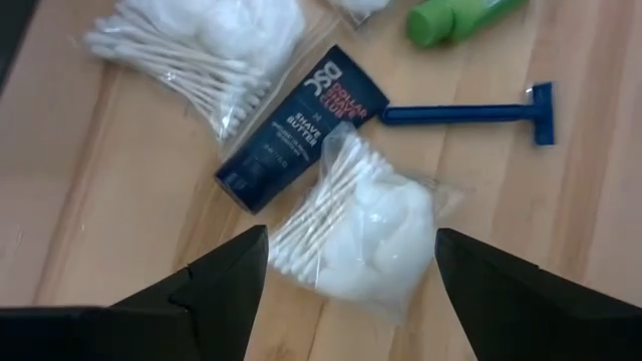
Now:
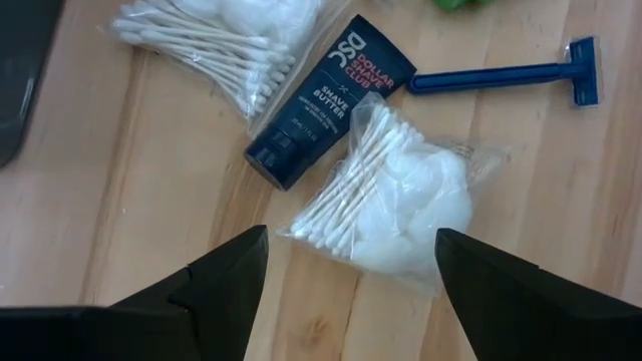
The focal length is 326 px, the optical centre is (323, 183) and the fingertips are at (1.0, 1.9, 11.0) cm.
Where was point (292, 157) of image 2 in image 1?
[262, 182]
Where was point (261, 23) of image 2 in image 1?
[239, 48]
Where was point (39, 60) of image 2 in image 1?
[3, 64]
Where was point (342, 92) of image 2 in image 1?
[315, 120]
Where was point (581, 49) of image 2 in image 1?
[541, 93]
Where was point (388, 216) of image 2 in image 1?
[354, 245]
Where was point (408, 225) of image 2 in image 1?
[373, 255]
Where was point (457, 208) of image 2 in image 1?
[421, 240]
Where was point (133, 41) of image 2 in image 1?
[106, 55]
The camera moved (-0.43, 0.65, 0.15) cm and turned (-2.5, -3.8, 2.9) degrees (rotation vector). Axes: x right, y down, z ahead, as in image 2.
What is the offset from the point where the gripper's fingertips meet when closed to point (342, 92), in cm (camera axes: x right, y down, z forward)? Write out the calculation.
Same point in image 1: (315, 120)
Lens distortion: small
Without the rotation = (315, 120) rotated by (2.5, 3.8, -2.9) degrees = (333, 105)
Parallax in y = 105 - 92 = 13 px
Pixels from centre = 105 - 183 = -78 px
Depth = (focal length * move down - pixels from centre * move ahead) / parallax = (326 * 0.65 - (-78) * 0.15) / 13 = (211.9 - (-11.7)) / 13 = 223.6 / 13 = 17.2 cm
Right of the camera = (x - centre x) * depth / focal length = (342 - 323) * 17.2 / 326 = 1.0 cm
Down from the camera = (y - centre y) * depth / focal length = (92 - 183) * 17.2 / 326 = -4.8 cm
Offset = (right, down, depth) - fingertips = (1.0, -4.8, 17.2) - (1.0, 1.9, 11.0) = (0.0, -6.7, 6.2) cm
Would closing now pinch that exact spot? no
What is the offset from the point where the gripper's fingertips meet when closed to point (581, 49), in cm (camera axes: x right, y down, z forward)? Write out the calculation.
Same point in image 1: (541, 93)
Lens distortion: small, but the parallax is too slight for a reliable depth
Estimated depth: about 18.9 cm
Right of the camera: about 15.2 cm
Down from the camera: about -7.9 cm
Offset = (right, down, depth) - fingertips = (15.2, -7.9, 18.9) - (1.0, 1.9, 11.0) = (14.2, -9.8, 7.9) cm
Would closing now pinch that exact spot? no
